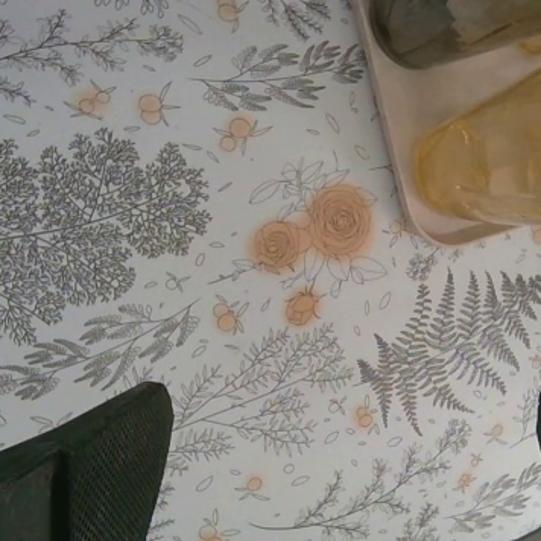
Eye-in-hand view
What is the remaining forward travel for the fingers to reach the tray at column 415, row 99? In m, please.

About 0.258 m.

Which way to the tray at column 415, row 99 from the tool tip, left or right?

Right.

